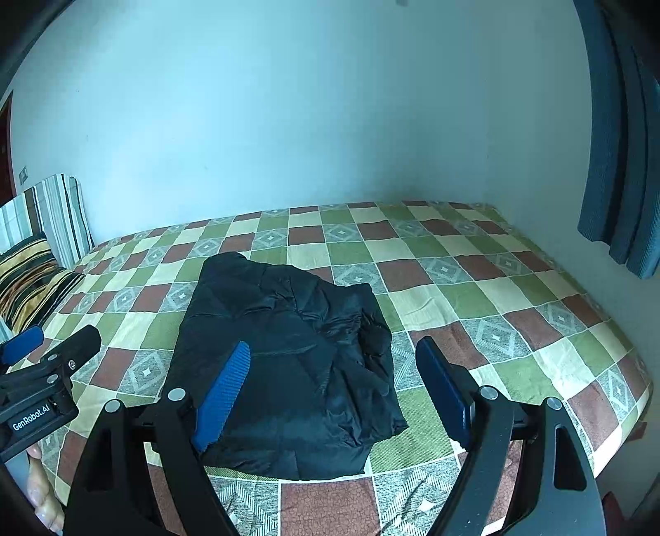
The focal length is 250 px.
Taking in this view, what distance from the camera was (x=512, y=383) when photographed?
0.897 feet

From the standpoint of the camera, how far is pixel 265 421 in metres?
0.200

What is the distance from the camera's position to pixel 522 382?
0.270 m

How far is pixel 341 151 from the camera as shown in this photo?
770mm

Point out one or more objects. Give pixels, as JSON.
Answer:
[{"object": "blue curtain", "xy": [619, 165]}]

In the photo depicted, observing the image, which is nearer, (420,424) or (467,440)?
(467,440)

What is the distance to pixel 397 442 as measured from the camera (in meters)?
0.244

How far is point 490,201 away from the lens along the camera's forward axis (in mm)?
851

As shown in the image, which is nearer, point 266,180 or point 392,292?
point 392,292

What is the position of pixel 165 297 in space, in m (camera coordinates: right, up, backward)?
(-0.382, -0.053, -0.494)

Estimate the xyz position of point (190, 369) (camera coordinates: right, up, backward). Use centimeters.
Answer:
(-17.0, -11.5, -25.7)

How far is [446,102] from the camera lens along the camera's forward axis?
670mm

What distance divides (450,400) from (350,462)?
0.647 ft

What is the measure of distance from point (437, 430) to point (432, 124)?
0.891 meters

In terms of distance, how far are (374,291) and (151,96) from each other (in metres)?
1.057

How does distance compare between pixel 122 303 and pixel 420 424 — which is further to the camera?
pixel 122 303

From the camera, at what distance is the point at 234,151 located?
29.41 inches

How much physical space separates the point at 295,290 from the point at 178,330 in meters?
0.254
